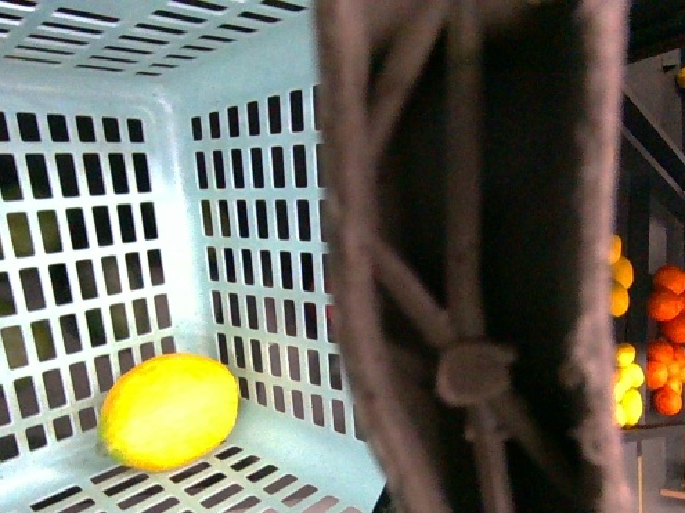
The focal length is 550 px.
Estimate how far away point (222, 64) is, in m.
0.27
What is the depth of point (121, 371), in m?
0.31
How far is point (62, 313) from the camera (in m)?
0.28
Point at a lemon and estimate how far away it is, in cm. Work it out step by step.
Location: (170, 409)
Edges: (100, 412), (238, 412)
Apparent size = 238 - 100 = 138 px
Real size ~ 7.5 cm
Distance from the camera = focal length * real size / apparent size = 550 * 7.5 / 138 = 29.9 cm
